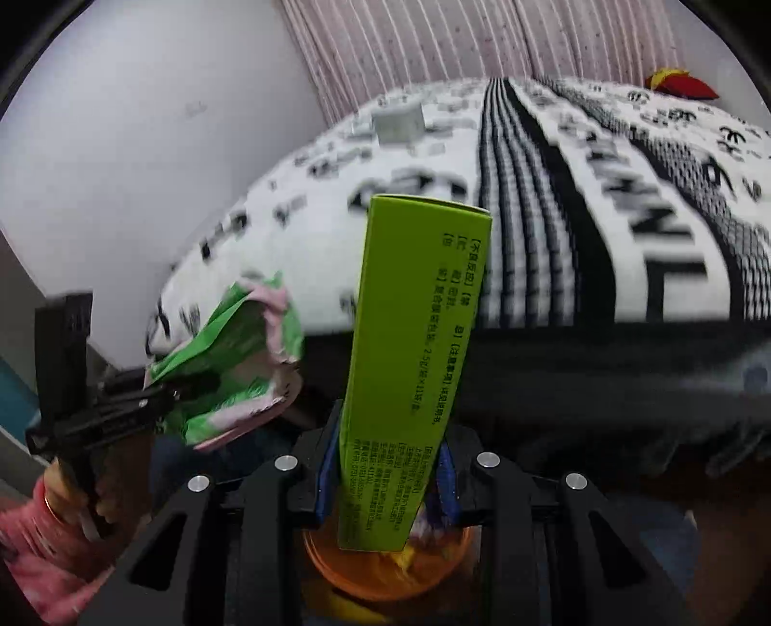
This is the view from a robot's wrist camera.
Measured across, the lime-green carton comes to 1.2in.
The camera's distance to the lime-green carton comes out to 2.7in.
